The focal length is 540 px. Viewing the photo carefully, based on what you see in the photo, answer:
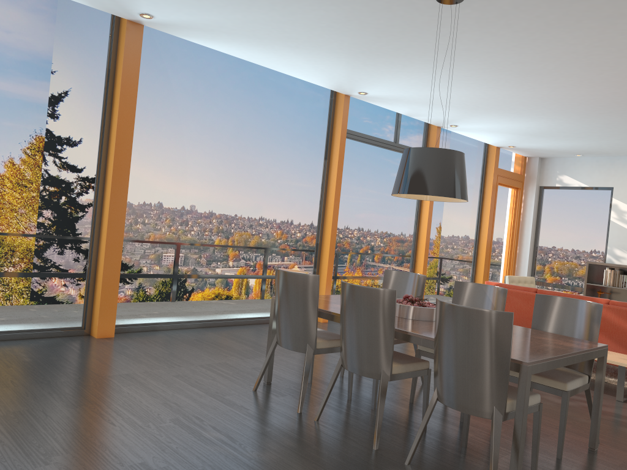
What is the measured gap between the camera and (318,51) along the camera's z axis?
5705mm

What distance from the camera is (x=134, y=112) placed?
544cm

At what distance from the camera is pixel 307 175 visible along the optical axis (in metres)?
7.34

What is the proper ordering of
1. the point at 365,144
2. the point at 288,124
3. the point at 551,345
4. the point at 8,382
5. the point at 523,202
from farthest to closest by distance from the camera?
the point at 523,202 → the point at 365,144 → the point at 288,124 → the point at 8,382 → the point at 551,345

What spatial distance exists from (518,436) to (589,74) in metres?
4.25

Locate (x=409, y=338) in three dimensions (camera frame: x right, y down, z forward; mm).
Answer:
(606, 678, 3410)

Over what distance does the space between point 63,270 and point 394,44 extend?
3.89 meters

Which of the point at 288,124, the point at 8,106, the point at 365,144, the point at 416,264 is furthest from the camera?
the point at 416,264

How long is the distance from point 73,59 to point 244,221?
101 inches

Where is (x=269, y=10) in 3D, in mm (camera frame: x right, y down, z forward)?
(-388, -1920, 4745)

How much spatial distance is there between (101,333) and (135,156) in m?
1.83

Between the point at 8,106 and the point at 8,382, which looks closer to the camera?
the point at 8,382

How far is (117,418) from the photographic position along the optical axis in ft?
11.0

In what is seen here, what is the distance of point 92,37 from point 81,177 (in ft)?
4.48

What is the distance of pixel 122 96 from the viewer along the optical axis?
534 centimetres

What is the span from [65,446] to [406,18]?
403 cm

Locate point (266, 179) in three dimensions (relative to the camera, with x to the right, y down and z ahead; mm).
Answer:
(-600, -648, 6861)

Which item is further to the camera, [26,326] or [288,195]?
[288,195]

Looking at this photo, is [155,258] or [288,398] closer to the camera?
[288,398]

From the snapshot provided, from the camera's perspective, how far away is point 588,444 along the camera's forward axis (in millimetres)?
3728

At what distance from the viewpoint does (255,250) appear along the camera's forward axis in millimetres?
6827

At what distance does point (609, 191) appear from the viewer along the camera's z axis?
1019 cm

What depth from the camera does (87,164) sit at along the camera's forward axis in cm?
535
